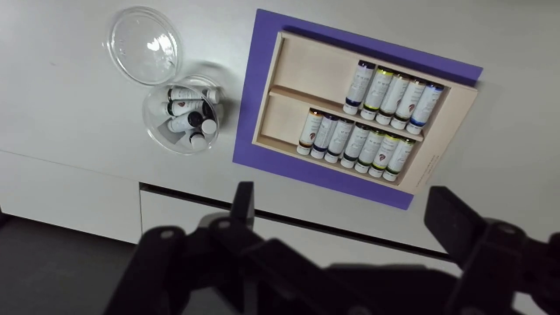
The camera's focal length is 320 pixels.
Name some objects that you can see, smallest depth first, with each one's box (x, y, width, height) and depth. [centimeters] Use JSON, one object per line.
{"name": "small white bottle", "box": [375, 73, 35, 52], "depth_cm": 44.2}
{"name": "small white bottle", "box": [343, 60, 32, 55], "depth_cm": 44.3}
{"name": "small white bottle", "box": [360, 66, 33, 54], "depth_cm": 44.4}
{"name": "purple mat", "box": [233, 10, 249, 200], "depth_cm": 46.2}
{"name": "small white bottle", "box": [168, 111, 35, 22], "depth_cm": 47.0}
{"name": "small white bottle", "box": [201, 119, 16, 16], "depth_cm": 47.3}
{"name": "wooden tray", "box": [252, 32, 225, 162], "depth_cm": 48.0}
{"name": "small white bottle", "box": [189, 131, 19, 20], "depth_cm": 48.6}
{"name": "small white bottle", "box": [382, 138, 34, 44], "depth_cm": 48.9}
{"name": "small white bottle", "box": [354, 128, 31, 46], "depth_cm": 48.9}
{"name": "small white bottle", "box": [368, 133, 32, 45], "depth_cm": 49.0}
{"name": "small white bottle", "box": [311, 113, 29, 46], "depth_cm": 49.1}
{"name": "small white bottle", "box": [324, 118, 30, 45], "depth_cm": 49.2}
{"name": "small white bottle", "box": [297, 108, 26, 47], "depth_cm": 49.6}
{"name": "small white bottle", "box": [199, 102, 25, 20], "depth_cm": 49.6}
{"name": "small white bottle", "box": [340, 122, 31, 46], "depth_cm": 49.8}
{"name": "small white bottle", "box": [163, 100, 42, 17], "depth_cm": 49.9}
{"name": "clear plastic lid", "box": [107, 7, 75, 78], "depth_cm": 50.2}
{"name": "small white bottle", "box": [167, 87, 53, 17], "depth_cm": 50.9}
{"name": "clear plastic container", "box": [143, 75, 81, 80], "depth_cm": 51.9}

